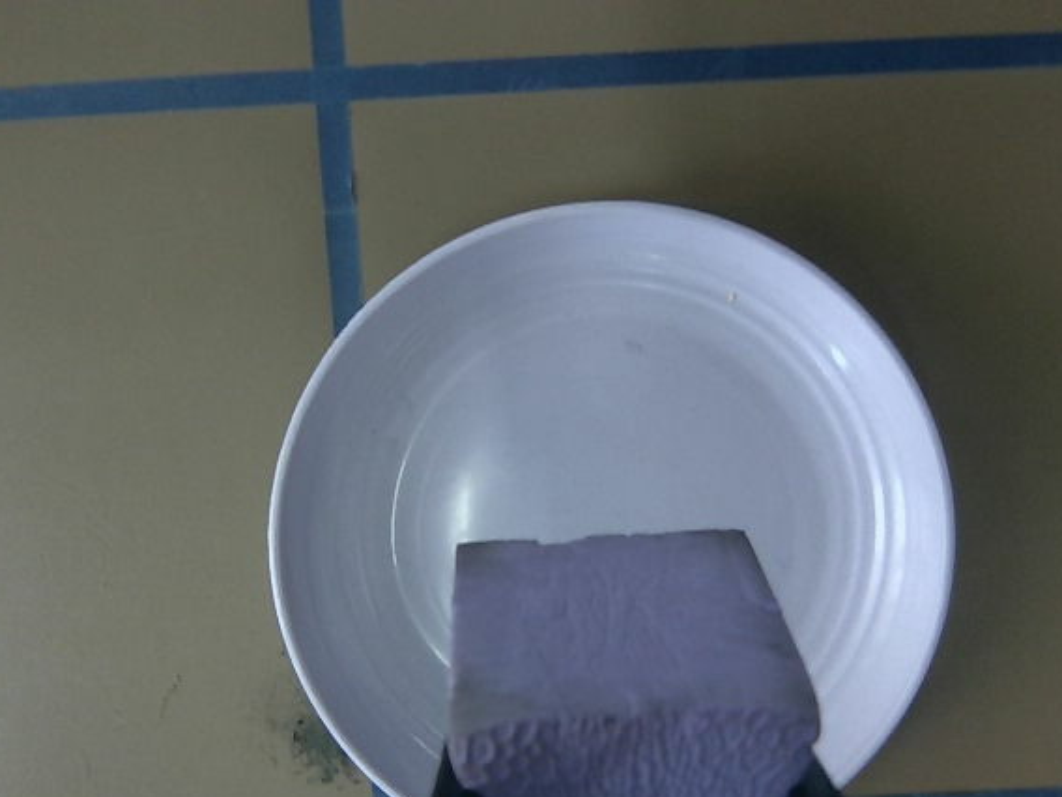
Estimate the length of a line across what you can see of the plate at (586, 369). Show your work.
Physical span ≈ 19.5 cm
Edge pixels: (271, 514), (949, 482)
Span in pixels = √((949 − 271)² + (514 − 482)²) = 679 px
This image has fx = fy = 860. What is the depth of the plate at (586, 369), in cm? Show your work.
Depth = focal length × physical span / span in pixels = 860 × 19.5 / 679 = 24.7 cm
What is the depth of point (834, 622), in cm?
27.3
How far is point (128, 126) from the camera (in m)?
0.260
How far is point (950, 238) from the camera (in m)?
0.264
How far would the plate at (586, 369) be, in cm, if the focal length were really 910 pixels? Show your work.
Depth = focal length × physical span / span in pixels = 910 × 19.5 / 679 = 26.1 cm
